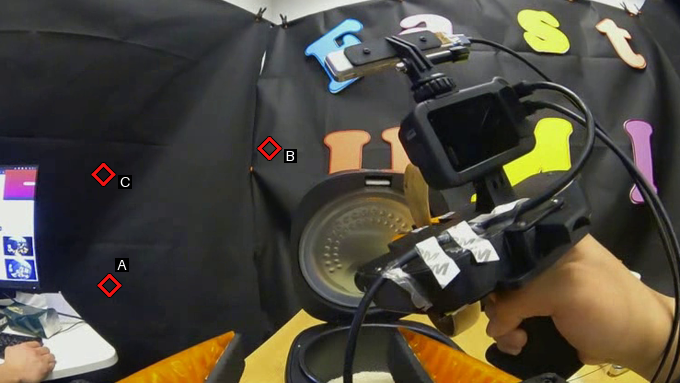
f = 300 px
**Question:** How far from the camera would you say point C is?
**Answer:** 24.1 inches from the camera.

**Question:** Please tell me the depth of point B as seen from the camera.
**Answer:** Roughly 39.3 inches from the viewpoint.

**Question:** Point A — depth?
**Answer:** Roughly 23.4 inches from the viewpoint.

